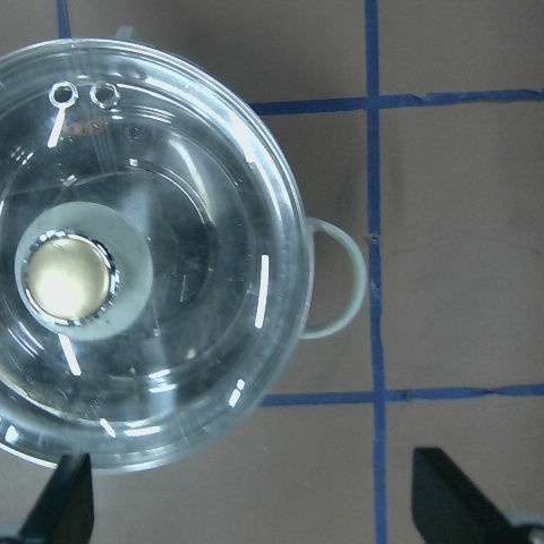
> Gripper needs to face the lid. What's the shift across and up/down? Report lengths in centimetres. Round it.
6 cm left, 6 cm up.
> How much approach distance remains between the fingertips and the lid? Report lengths in centimetres. Round it.
8 cm.
